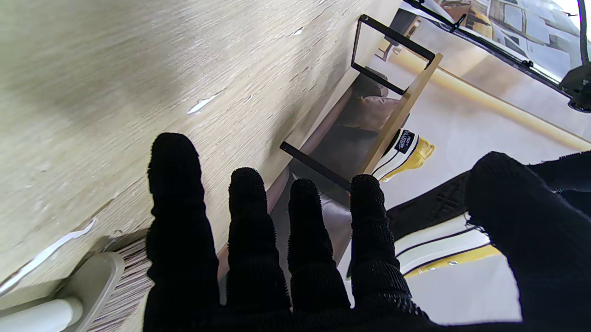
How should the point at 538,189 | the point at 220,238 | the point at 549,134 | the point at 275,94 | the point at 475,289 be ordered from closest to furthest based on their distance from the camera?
the point at 538,189 → the point at 275,94 → the point at 220,238 → the point at 475,289 → the point at 549,134

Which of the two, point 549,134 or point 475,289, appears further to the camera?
point 549,134

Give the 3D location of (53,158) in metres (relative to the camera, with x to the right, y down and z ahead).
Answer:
(-0.111, -0.002, 0.112)

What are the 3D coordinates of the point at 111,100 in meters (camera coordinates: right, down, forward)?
(-0.092, -0.031, 0.122)

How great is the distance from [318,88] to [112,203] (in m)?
0.424

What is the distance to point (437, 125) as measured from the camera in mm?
814

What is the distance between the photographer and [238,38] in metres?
0.186

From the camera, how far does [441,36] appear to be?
1082 millimetres

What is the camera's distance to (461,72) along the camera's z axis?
99.2 centimetres

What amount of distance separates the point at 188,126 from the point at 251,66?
0.080 metres

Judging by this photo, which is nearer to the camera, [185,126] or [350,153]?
[185,126]

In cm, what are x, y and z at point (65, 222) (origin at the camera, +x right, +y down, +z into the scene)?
(-13.0, 3.2, 13.6)

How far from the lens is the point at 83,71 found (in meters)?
0.103

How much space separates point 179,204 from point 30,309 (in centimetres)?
14.0

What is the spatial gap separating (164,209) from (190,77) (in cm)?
11.5

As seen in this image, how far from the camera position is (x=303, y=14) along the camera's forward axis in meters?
0.262

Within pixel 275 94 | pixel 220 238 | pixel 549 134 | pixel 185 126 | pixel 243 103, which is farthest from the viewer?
pixel 549 134

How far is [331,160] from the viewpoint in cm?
68.1

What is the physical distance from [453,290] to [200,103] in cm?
64.9

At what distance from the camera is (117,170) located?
0.495ft

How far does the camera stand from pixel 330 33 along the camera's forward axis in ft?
1.270

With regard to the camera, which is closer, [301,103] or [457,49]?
[301,103]

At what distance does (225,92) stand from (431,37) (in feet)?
3.789
